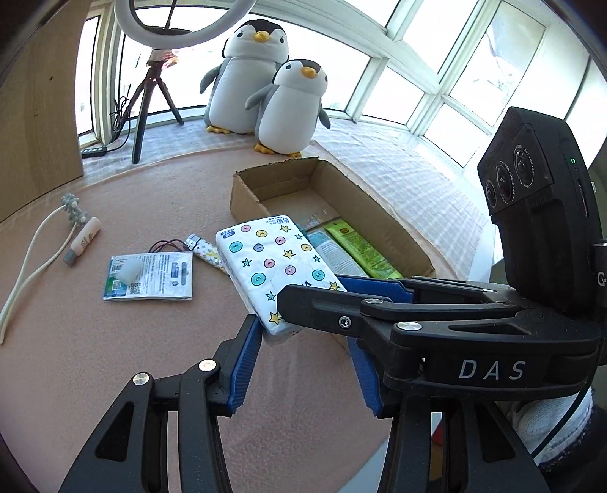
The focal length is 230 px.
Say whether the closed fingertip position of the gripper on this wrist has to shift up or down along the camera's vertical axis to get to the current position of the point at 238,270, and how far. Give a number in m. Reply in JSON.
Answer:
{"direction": "up", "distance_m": 0.028}

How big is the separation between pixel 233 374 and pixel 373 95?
1.207 meters

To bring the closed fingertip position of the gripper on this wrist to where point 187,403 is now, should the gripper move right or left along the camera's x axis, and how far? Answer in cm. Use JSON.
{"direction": "left", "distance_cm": 3.6}

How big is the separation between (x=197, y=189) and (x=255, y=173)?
0.103 meters

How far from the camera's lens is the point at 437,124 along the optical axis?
1213 mm

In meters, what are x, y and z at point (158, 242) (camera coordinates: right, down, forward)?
(-0.178, -0.020, 0.243)

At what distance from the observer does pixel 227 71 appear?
356 millimetres

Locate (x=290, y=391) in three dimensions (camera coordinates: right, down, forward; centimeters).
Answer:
(-1.5, 12.9, 20.1)

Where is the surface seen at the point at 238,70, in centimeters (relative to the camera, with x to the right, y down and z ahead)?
(-14.0, -39.2, 35.5)

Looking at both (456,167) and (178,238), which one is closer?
(178,238)

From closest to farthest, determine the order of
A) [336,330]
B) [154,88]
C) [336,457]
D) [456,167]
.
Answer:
[336,330] → [336,457] → [154,88] → [456,167]

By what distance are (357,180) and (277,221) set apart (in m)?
0.399

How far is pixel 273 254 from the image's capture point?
13.4 cm

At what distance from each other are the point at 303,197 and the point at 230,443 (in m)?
0.358

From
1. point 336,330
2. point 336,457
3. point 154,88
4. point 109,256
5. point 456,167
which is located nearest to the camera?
point 336,330

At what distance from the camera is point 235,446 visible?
151 millimetres

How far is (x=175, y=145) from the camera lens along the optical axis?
0.379 metres

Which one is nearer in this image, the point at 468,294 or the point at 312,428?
the point at 468,294

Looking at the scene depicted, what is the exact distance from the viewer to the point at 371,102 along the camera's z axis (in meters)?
0.917

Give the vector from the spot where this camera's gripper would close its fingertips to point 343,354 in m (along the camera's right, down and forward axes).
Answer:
(0.043, 0.072, 0.113)

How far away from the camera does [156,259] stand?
0.728 feet

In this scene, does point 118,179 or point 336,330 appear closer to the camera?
point 336,330

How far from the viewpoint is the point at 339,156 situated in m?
0.561

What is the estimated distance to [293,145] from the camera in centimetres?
43.9

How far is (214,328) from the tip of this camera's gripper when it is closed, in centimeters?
12.9

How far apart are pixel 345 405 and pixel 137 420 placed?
21.6cm

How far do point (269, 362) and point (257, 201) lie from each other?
0.556 ft
